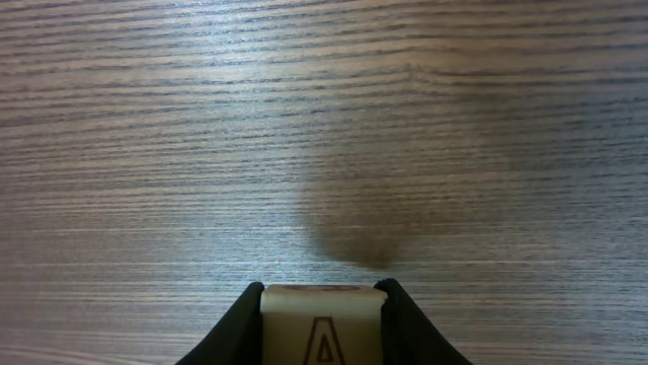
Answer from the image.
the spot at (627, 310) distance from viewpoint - 10.9 cm
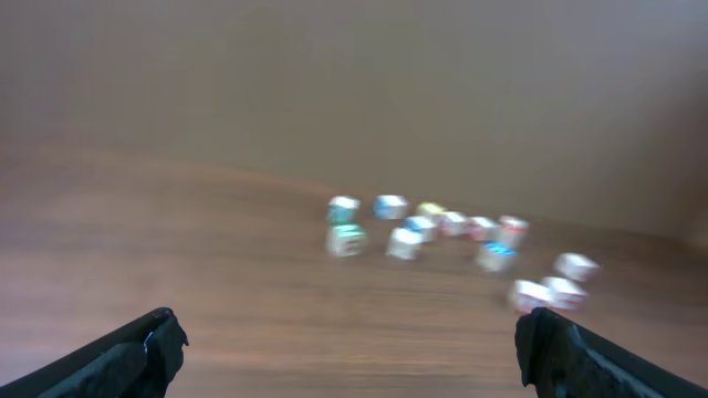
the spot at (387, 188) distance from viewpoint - 66.7 cm
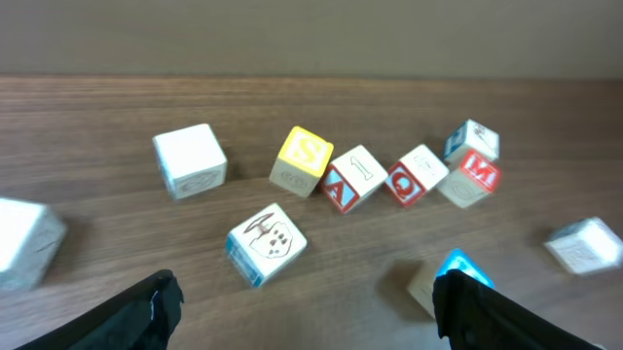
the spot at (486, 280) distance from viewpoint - 18.7 cm
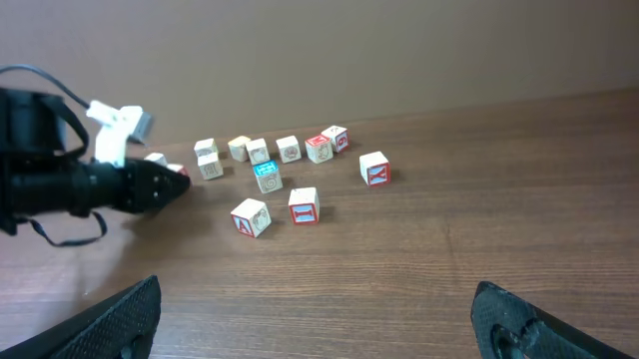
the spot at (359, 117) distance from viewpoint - 59.3 cm
